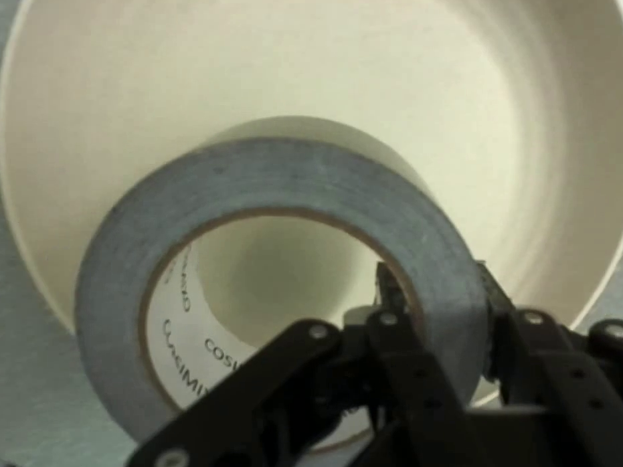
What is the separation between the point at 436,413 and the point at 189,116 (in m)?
0.175

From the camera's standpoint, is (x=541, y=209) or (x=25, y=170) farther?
(x=541, y=209)

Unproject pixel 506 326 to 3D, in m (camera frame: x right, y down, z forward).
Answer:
(0.051, 0.024, 0.124)

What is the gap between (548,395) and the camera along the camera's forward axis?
91 mm

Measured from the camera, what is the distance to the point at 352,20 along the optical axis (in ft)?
0.664

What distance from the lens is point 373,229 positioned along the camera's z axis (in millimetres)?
126

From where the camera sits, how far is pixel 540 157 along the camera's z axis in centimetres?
21.7

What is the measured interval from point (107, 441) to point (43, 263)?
0.457ft

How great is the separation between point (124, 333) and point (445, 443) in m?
0.096

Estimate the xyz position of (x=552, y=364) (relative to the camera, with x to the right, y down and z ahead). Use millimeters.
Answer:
(49, 27, 97)

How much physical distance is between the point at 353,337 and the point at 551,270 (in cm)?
14.4

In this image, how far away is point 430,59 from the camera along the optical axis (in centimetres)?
20.6

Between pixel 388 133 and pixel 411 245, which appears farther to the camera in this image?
pixel 388 133

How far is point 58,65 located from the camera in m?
0.195

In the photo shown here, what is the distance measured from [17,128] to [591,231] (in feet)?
0.789

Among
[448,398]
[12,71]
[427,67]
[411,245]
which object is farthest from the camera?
[427,67]

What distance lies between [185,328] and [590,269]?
0.174m

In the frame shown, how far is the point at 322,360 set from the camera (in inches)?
4.44

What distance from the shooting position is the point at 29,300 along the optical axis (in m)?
0.264

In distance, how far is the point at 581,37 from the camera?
182 millimetres

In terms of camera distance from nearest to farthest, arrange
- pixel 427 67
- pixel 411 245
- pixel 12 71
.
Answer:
pixel 411 245 < pixel 12 71 < pixel 427 67

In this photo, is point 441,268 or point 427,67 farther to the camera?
point 427,67

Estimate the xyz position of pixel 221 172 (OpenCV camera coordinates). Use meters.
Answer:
(-0.022, -0.015, 0.123)
